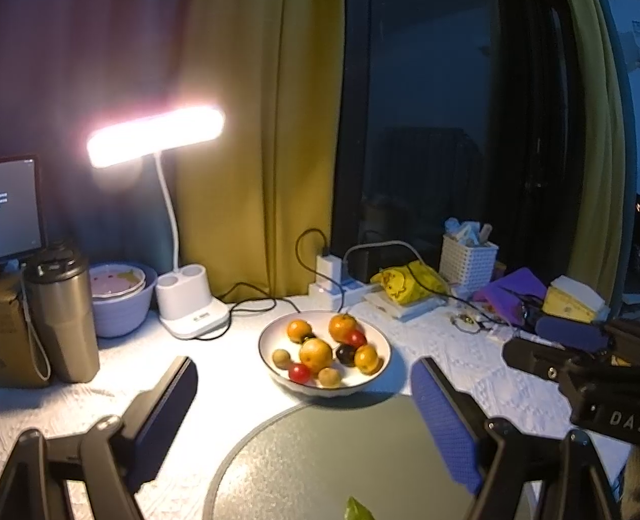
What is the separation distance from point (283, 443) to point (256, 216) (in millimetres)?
343

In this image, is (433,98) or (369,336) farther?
(433,98)

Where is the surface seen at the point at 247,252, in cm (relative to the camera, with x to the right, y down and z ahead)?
(-12.4, -1.3, 52.2)

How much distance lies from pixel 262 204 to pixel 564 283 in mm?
569

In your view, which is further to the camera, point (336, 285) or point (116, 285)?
point (336, 285)

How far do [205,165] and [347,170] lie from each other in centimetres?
29.0

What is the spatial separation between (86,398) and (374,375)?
0.35 metres

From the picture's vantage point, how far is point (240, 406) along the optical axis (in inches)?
12.31

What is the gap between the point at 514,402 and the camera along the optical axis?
0.32 m

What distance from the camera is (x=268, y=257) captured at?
1.814ft

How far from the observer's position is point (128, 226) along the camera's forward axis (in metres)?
0.44

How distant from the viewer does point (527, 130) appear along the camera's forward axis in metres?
0.89

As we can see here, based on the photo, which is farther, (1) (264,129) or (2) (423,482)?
(1) (264,129)

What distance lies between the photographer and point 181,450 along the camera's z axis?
239 mm

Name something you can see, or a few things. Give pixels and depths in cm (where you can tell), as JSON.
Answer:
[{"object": "steel tumbler", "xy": [61, 317], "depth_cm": 25.1}, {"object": "lit desk lamp", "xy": [190, 307], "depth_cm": 46.2}, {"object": "purple bowl", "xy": [120, 304], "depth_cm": 35.4}, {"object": "round grey tray", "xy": [294, 464], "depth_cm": 24.4}, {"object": "white bowl", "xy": [349, 379]}, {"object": "dark plum", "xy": [346, 354], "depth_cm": 38.8}]

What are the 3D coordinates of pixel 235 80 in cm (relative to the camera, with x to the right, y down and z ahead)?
(-11.6, -25.7, 37.6)

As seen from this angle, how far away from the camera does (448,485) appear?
21.7 centimetres

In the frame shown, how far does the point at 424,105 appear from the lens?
67.3 cm
